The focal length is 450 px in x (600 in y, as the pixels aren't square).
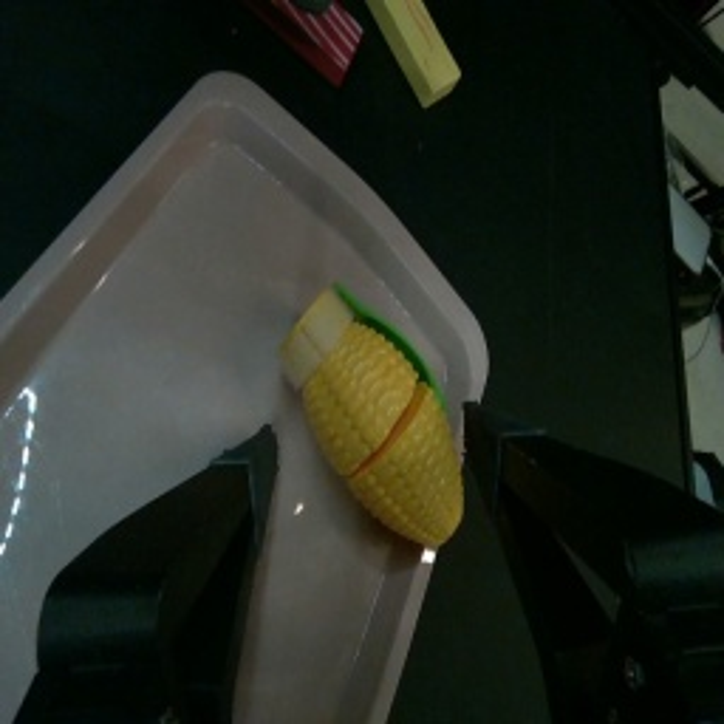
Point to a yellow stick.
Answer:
[417,43]

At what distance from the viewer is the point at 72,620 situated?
0.068 meters

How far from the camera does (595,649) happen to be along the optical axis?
0.101 meters

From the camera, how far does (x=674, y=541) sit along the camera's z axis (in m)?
0.073

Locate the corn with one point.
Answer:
(377, 419)

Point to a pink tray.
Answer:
(171, 312)

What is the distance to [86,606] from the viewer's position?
0.069 metres

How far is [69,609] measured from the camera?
6.8 centimetres

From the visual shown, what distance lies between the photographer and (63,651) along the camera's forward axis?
0.222 ft

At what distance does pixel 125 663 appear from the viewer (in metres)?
0.068

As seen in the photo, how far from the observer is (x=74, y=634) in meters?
0.068
